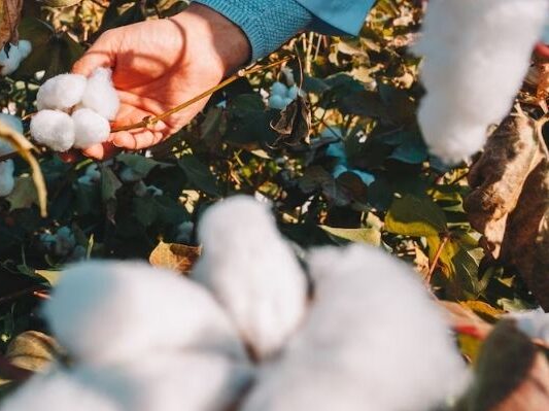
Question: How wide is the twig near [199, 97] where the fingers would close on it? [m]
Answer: The physical width of the twig near [199, 97] comes out to 0.004 m.

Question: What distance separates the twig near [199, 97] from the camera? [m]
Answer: The twig near [199, 97] is at a depth of 1.032 m.

